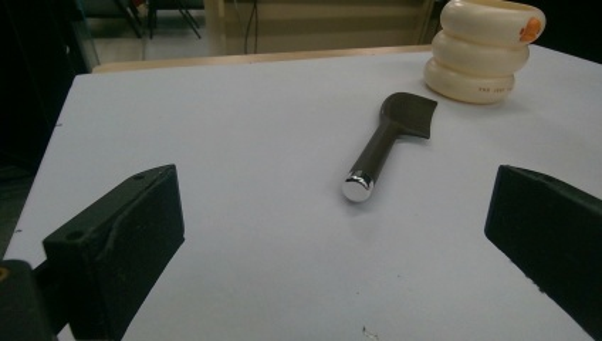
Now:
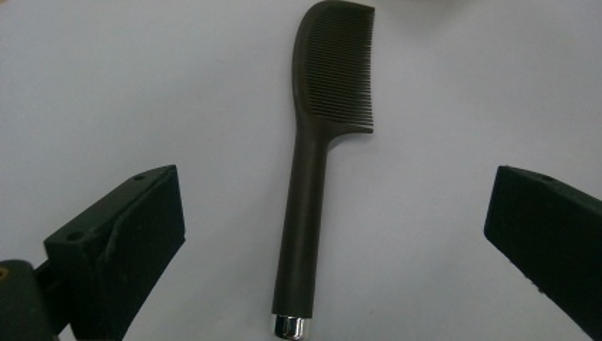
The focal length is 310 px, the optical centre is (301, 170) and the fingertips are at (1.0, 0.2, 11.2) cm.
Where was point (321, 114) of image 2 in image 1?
[396, 121]
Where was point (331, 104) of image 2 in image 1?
[404, 120]
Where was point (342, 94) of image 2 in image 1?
[412, 119]
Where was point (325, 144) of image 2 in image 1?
[395, 136]
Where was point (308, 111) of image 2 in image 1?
[389, 117]
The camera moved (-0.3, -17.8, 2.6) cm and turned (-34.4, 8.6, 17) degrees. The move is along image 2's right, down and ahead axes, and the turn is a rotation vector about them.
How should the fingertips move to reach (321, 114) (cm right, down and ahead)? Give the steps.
In image 1: (396, 121)
Lens distortion: small
With the camera's turn undone = (396, 121) rotated by (34.4, -8.6, -17) degrees = (313, -145)
Disparity in y = -145 - 114 = -259 px
Pixels from centre = -145 - 170 = -315 px
Depth = (focal length × move down - pixels from centre × move ahead) / disparity = (310 × (-17.8) - (-315) × 2.6) / (-259) = (-5518 - (-819)) / (-259) = -4699 / (-259) = 18.1 cm
Right of the camera = (x - centre x) × depth / focal length = (321 - 301) × 18.1 / 310 = 1.2 cm
Down from the camera = (y - centre y) × depth / focal length = (114 - 170) × 18.1 / 310 = -3.3 cm
From the fingertips = (right, down, depth) - fingertips = (1.2, -3.3, 18.1) - (1.0, 0.2, 11.2) = (0.2, -3.5, 6.9) cm
Between the fingers? no
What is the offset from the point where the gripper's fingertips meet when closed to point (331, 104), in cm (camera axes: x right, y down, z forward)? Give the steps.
In image 1: (404, 120)
Lens distortion: small
With the camera's turn undone = (404, 120) rotated by (34.4, -8.6, -17) degrees = (323, -150)
Disparity in y = -150 - 104 = -254 px
Pixels from centre = -150 - 170 = -320 px
Depth = (focal length × move down - pixels from centre × move ahead) / disparity = (310 × (-17.8) - (-320) × 2.6) / (-254) = (-5518 - (-832)) / (-254) = -4686 / (-254) = 18.4 cm
Right of the camera = (x - centre x) × depth / focal length = (331 - 301) × 18.4 / 310 = 1.8 cm
Down from the camera = (y - centre y) × depth / focal length = (104 - 170) × 18.4 / 310 = -3.9 cm
From the fingertips = (right, down, depth) - fingertips = (1.8, -3.9, 18.4) - (1.0, 0.2, 11.2) = (0.8, -4.1, 7.2) cm
Between the fingers? no
